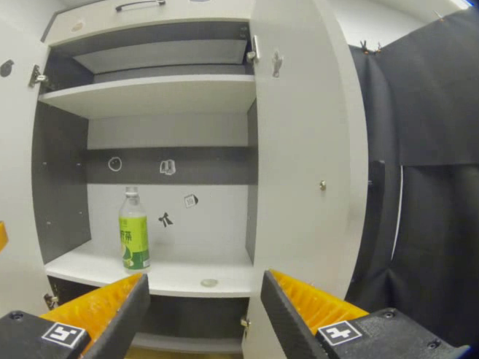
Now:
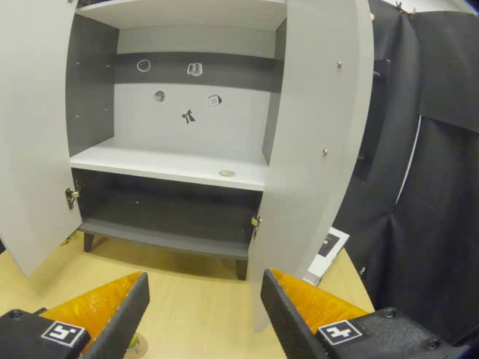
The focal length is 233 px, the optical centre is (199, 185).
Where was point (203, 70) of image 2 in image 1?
[176, 168]
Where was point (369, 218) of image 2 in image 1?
[367, 279]
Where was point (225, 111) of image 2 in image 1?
[203, 212]
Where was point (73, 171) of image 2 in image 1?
[49, 278]
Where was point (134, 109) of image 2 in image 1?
[109, 213]
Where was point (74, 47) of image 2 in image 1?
[40, 144]
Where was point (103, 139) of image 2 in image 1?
[78, 244]
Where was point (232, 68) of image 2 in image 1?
[206, 162]
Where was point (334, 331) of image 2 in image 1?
on the gripper
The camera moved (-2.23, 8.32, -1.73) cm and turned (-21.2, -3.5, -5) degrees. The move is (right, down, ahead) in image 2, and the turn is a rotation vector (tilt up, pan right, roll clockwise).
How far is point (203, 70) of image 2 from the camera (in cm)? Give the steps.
Same point in image 1: (176, 168)
Lens distortion: too large to triangulate
Depth by eye ≈ 57.2 cm
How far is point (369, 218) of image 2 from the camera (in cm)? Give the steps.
Same point in image 1: (367, 279)
Lens distortion: too large to triangulate
Depth by eye ≈ 91.5 cm
